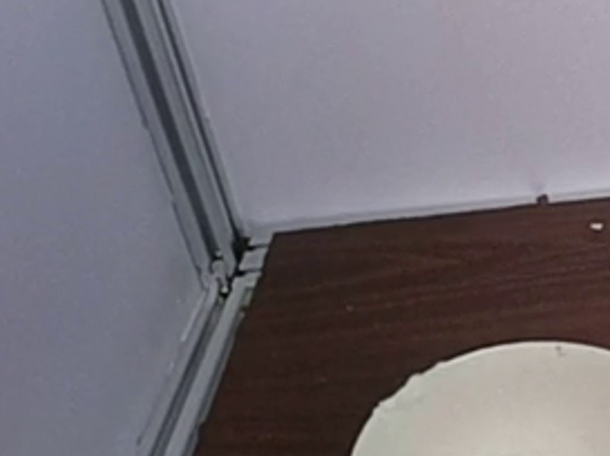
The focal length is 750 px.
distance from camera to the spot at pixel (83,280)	15 inches
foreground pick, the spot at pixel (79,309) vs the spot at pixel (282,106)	the spot at pixel (79,309)
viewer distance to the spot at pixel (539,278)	15 inches
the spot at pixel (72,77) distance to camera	15 inches
